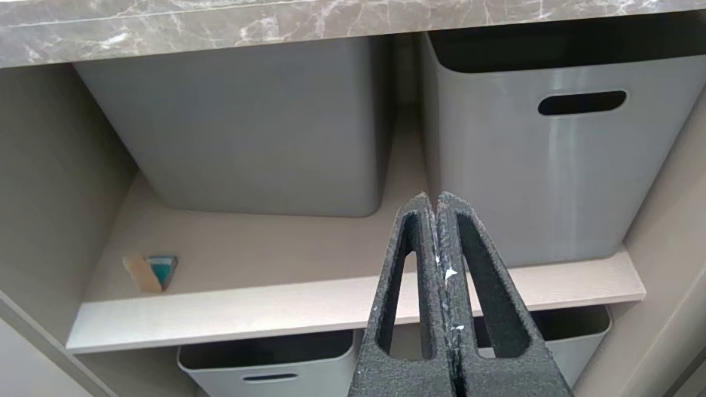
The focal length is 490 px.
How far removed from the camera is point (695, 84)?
1.291 ft

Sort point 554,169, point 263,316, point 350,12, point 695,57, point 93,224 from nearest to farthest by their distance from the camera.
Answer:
point 350,12
point 695,57
point 554,169
point 263,316
point 93,224

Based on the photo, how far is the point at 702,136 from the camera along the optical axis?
42.4 centimetres

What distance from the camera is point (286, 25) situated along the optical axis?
268mm

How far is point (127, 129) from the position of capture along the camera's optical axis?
2.008ft

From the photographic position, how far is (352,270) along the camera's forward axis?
24.75 inches

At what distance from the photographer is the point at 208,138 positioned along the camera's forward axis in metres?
0.605

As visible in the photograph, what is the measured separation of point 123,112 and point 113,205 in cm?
20.0

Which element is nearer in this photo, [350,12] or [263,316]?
[350,12]

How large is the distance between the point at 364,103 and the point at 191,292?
0.328 meters

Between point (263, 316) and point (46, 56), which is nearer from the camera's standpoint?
point (46, 56)

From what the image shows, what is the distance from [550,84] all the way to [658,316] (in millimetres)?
349

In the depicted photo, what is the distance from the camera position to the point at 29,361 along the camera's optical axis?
57.1 centimetres

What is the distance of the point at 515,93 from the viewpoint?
1.307ft

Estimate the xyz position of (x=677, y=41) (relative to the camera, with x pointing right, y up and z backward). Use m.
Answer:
(0.300, 0.146, -0.421)

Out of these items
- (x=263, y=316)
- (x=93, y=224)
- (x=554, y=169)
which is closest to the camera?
(x=554, y=169)

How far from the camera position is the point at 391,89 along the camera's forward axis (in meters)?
0.737

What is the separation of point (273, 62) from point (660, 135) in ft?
1.277

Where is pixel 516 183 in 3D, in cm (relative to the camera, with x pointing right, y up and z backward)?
(16.8, 1.5, -48.0)

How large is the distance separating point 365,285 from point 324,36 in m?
0.393

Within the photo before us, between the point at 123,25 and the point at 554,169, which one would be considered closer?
the point at 123,25

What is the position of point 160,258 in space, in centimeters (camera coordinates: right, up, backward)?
(-25.9, -8.3, -66.6)

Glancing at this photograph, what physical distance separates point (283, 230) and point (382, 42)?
0.289 m
